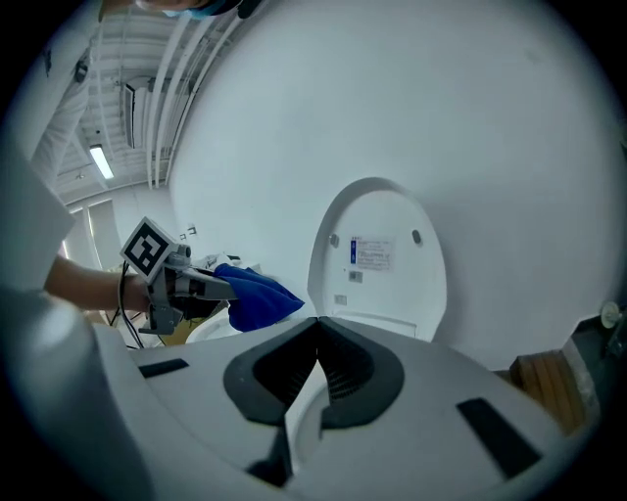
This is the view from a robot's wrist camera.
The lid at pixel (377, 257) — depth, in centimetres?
about 46.3 centimetres

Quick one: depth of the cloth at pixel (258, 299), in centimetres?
about 21.8 centimetres

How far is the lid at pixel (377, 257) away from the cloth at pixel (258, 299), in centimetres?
about 38.5 centimetres

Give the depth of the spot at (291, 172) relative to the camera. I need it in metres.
about 0.675 metres

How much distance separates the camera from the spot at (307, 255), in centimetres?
about 76.1 centimetres

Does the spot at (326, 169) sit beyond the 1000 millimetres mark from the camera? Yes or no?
no

